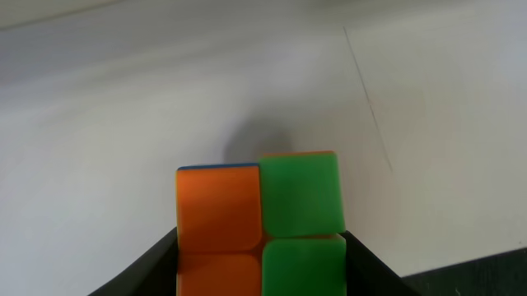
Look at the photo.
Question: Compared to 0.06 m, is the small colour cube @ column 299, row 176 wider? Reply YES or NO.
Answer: NO

